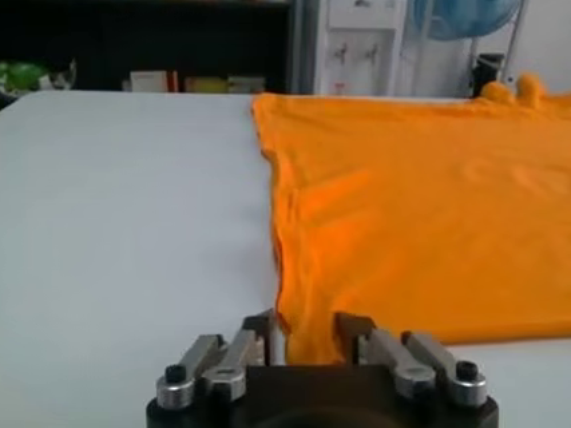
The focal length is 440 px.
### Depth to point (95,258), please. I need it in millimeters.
~252 millimeters.

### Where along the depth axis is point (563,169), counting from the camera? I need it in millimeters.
~386 millimeters.

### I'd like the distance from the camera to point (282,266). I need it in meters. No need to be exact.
~0.26 meters.

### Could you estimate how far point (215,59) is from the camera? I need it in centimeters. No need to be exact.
~178 centimeters.

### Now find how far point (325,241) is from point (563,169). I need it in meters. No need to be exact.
~0.25 meters.

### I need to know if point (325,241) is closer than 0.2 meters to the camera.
No.

